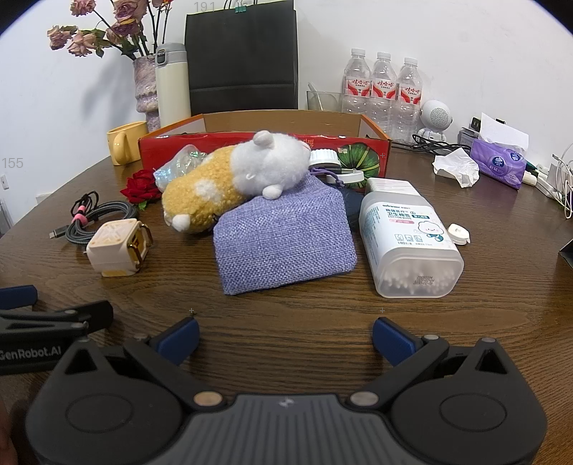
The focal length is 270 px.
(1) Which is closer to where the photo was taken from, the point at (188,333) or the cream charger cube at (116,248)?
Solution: point at (188,333)
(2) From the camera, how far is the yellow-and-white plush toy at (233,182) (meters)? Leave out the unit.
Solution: 0.223
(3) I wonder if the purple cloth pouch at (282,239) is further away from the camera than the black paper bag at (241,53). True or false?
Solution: False.
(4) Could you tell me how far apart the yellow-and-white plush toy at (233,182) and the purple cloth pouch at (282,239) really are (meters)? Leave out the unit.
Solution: 0.080
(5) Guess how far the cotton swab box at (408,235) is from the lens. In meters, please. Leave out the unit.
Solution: 0.167
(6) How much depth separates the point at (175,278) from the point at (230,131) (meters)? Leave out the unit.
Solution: 0.293
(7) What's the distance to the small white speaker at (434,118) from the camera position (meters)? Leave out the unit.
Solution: 0.500
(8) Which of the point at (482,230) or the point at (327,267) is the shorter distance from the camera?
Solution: point at (327,267)
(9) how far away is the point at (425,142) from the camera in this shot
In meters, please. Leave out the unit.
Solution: 0.537
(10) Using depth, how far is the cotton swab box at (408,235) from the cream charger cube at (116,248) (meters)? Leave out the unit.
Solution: 0.216
